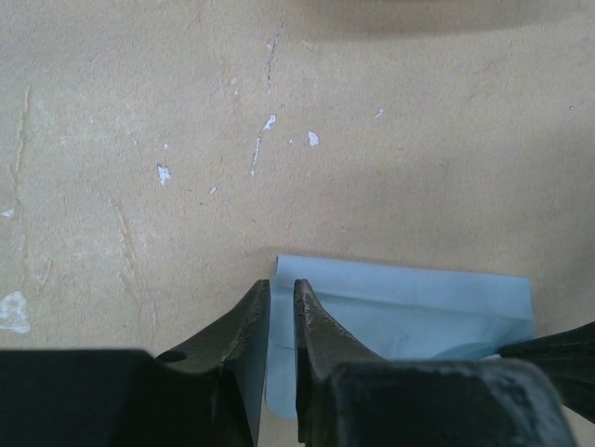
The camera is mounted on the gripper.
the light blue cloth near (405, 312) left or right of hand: Right
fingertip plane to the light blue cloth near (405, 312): 0.4 inches
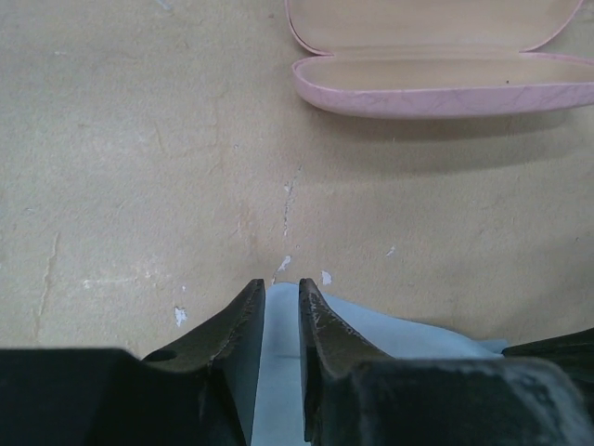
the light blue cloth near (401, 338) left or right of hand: Right
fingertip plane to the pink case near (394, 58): 4.7 inches
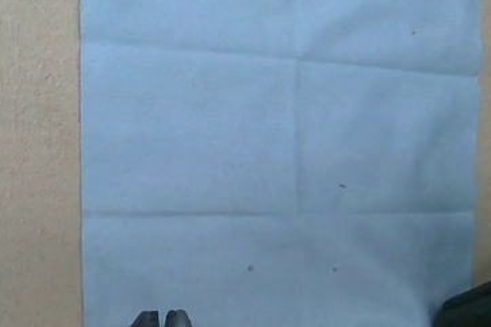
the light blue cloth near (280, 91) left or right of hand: Right
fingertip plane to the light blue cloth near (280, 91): 2.6 inches
